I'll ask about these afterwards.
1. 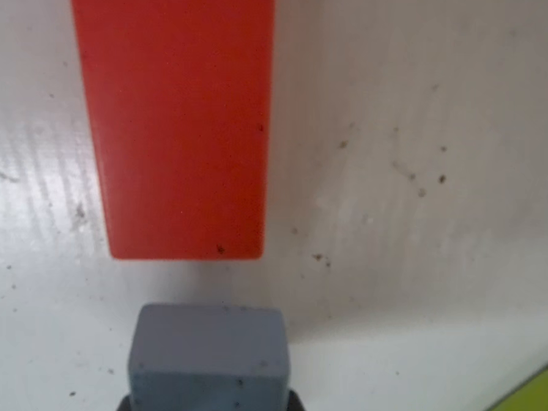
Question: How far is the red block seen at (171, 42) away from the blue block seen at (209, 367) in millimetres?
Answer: 56 millimetres

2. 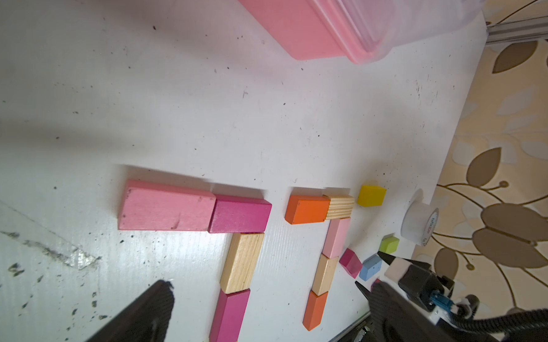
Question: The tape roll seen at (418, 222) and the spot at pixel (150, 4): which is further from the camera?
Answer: the tape roll seen at (418, 222)

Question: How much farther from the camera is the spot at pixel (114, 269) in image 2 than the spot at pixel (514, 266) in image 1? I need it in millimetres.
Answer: 33 millimetres

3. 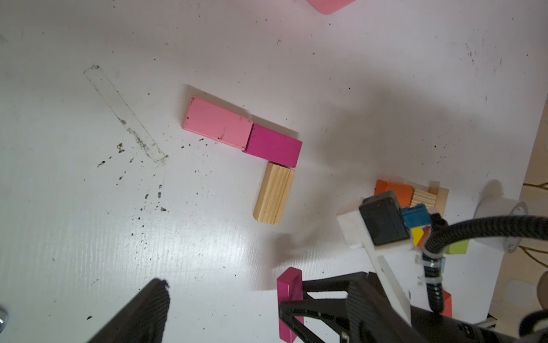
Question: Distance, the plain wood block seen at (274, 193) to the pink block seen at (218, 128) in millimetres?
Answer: 87 millimetres

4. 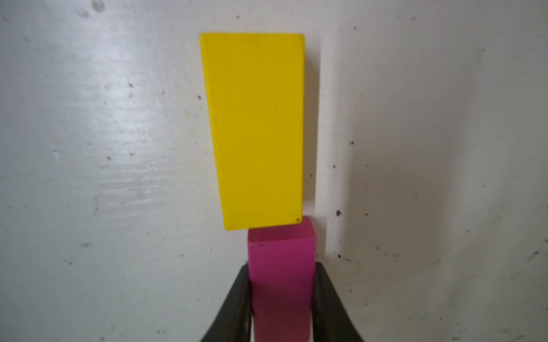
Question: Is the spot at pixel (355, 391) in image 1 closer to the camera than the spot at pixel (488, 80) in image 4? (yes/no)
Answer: no

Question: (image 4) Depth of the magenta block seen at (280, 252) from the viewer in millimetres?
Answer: 80 millimetres

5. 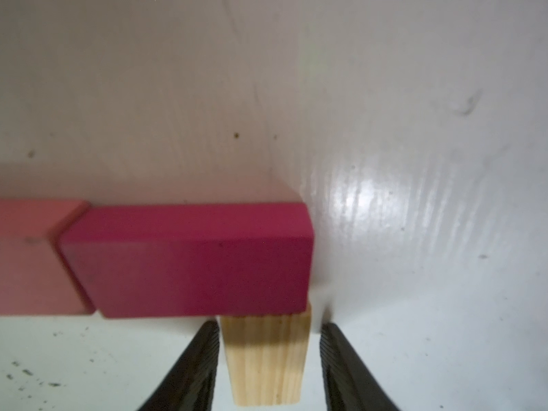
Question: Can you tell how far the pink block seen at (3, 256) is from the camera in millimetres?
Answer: 52 millimetres

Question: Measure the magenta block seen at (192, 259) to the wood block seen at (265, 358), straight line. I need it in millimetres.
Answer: 50 millimetres

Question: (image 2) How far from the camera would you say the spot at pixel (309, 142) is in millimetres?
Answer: 236 millimetres

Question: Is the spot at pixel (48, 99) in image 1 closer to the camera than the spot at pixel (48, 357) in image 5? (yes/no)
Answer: yes

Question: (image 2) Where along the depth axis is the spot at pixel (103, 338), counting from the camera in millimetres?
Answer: 61 millimetres

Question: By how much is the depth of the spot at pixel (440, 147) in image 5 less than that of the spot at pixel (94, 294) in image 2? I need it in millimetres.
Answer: 83 millimetres

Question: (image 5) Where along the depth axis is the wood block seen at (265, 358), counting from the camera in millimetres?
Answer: 82 millimetres

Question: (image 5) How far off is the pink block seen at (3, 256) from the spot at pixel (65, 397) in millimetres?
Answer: 117 millimetres

